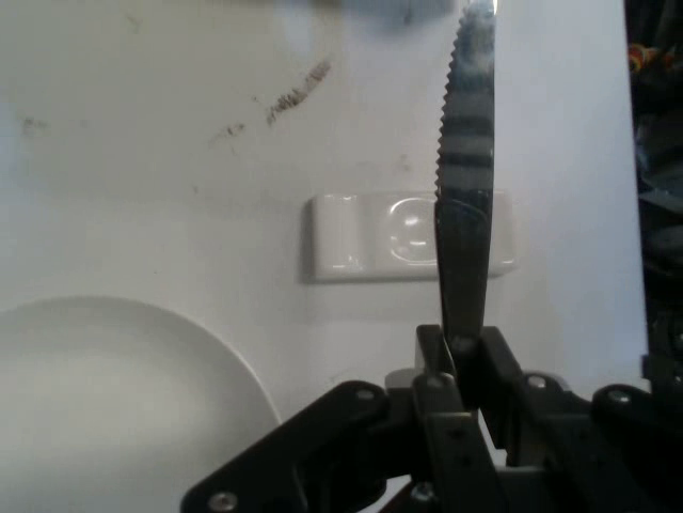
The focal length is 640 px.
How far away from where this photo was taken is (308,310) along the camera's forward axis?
31.3 centimetres

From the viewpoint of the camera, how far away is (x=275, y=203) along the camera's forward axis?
0.32 m

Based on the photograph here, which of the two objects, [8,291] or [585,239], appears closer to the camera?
[8,291]

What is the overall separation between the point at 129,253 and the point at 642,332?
0.26m

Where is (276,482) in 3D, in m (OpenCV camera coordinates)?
(-0.011, 0.038, 0.108)

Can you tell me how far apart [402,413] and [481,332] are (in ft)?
0.15

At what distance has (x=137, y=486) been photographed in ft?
0.95

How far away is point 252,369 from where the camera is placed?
0.31 m

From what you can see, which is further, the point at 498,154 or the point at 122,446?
the point at 498,154

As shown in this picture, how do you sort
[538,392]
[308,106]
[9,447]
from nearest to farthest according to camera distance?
[538,392] < [9,447] < [308,106]

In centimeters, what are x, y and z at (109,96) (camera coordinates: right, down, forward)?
(-11.2, -7.7, 31.4)

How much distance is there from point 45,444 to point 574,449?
25.2cm

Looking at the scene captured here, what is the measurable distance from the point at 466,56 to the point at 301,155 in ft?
0.52

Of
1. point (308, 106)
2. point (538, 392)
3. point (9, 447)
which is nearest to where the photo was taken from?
point (538, 392)

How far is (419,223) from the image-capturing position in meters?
0.31

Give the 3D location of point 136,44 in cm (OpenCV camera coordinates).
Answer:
(-10.1, -10.3, 31.8)

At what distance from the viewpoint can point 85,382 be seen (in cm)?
29.2

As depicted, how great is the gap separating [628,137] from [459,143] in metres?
0.21

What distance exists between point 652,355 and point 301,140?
211 mm

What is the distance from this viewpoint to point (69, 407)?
29.1cm

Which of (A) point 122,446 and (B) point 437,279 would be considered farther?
(B) point 437,279

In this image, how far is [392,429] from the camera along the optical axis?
0.438 feet

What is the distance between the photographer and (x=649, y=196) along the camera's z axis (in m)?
0.66
